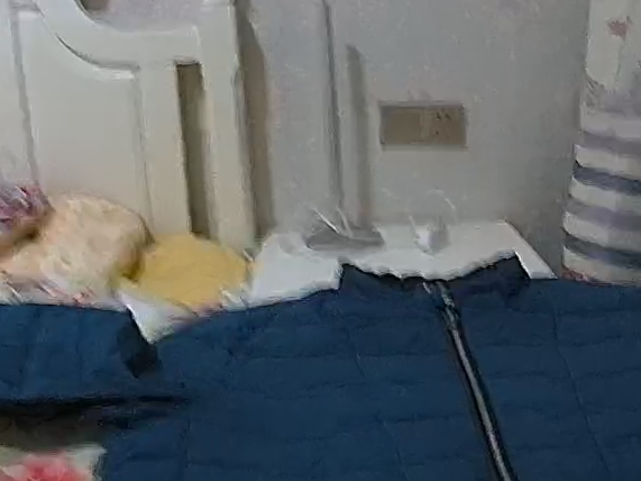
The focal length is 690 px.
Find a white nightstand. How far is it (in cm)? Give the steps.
Pixel: (285, 269)
Edges: (253, 268), (529, 245)
Size in the image = sqrt((529 - 253)^2 + (268 - 245)^2) = 277 px
Real size ≈ 53.9 cm
Distance from the camera = focal length * real size / size in the image = 690 * 53.9 / 277 = 134.3 cm
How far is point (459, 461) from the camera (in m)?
0.436
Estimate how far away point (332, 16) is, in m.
1.254
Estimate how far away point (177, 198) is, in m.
1.390
